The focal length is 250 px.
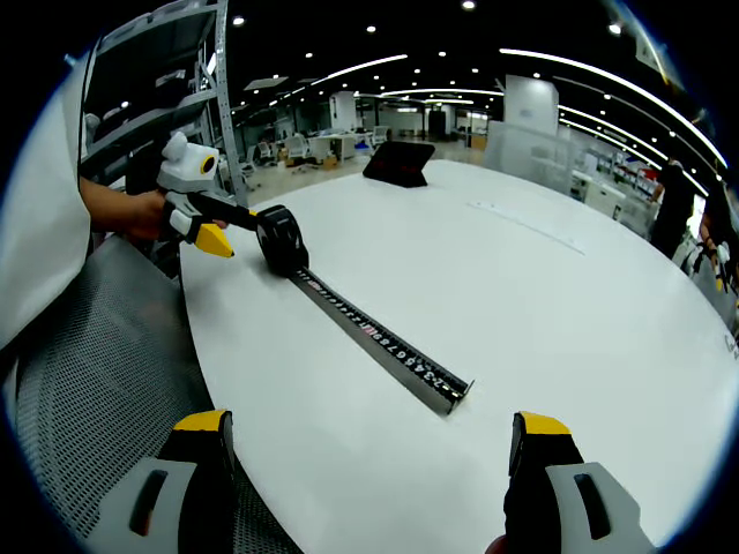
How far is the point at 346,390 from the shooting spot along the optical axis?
183 mm

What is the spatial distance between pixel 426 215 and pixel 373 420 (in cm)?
35.9

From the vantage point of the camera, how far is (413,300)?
255 mm

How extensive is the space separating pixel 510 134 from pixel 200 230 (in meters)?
1.24

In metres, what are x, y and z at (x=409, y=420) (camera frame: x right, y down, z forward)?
(0.027, 0.093, 0.161)

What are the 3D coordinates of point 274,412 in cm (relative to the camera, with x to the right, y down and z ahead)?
(-7.8, 9.5, 16.8)

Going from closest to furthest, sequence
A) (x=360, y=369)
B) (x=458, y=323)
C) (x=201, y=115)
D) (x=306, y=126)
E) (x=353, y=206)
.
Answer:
(x=360, y=369) < (x=458, y=323) < (x=353, y=206) < (x=201, y=115) < (x=306, y=126)

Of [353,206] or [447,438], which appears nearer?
[447,438]

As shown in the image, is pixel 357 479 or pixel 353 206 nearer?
pixel 357 479

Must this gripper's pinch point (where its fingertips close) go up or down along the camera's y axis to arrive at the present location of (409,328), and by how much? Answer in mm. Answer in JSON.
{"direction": "up", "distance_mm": 29}

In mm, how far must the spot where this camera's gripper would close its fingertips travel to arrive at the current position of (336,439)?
58

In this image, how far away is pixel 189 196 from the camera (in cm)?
23.0

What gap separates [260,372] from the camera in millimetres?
197

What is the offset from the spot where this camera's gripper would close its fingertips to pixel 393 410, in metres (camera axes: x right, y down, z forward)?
(0.012, 0.026, 0.043)

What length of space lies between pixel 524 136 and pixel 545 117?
130.76 inches

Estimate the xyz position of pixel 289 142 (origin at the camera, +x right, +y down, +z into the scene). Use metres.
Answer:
(-1.747, -3.183, 4.227)

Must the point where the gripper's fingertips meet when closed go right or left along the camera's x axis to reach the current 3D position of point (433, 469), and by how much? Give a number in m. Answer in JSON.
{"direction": "right", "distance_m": 0.037}

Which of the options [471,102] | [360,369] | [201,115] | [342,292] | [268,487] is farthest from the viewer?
[471,102]

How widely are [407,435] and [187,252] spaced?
21.97 inches

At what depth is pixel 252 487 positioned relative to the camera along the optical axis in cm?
12.0

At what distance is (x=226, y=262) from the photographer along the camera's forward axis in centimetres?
35.0

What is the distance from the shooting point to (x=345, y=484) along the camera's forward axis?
12.6cm

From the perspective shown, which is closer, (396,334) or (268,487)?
(268,487)

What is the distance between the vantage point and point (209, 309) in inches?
10.35

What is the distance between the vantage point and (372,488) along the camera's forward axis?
12.3 centimetres

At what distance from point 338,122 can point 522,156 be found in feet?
18.46

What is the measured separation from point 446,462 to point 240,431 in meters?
0.16
